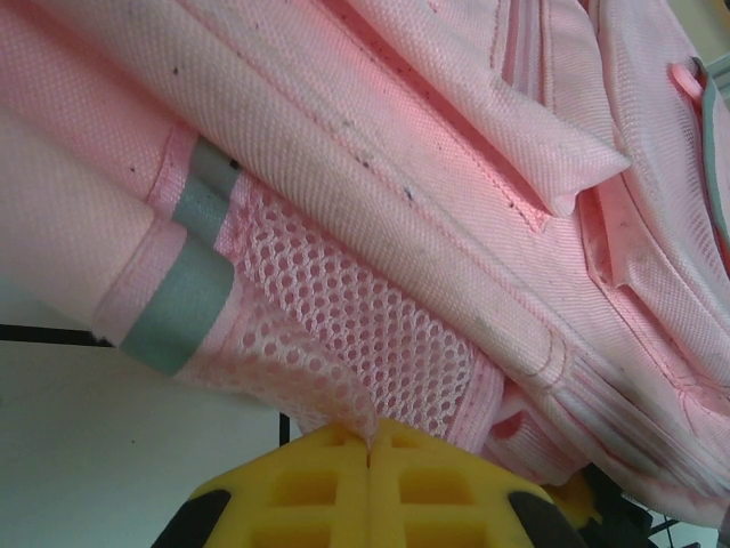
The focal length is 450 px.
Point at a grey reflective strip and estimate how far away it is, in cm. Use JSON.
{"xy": [201, 210], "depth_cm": 7.3}
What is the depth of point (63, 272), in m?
0.06
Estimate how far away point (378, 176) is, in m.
0.08
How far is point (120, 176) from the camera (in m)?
0.07
